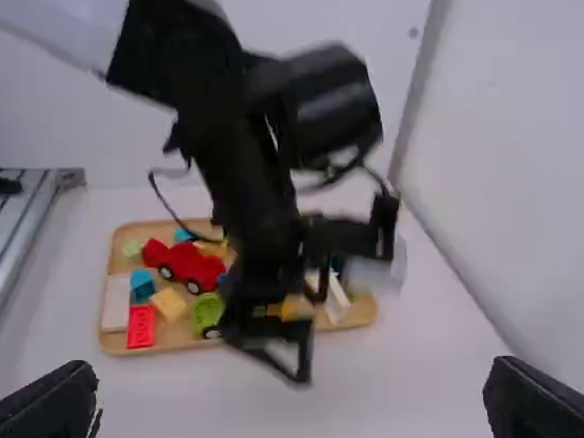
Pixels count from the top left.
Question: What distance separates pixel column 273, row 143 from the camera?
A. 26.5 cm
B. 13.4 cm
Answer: A

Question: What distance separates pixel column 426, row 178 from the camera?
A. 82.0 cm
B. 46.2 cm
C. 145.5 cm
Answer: A

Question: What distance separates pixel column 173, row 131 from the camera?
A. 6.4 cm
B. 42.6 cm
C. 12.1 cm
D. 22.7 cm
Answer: D

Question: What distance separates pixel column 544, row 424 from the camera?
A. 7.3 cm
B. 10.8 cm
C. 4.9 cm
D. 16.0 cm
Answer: A

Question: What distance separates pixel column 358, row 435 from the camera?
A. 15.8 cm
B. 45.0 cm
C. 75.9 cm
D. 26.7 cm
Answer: B

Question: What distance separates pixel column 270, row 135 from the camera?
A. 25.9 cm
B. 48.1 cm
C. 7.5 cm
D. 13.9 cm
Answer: A

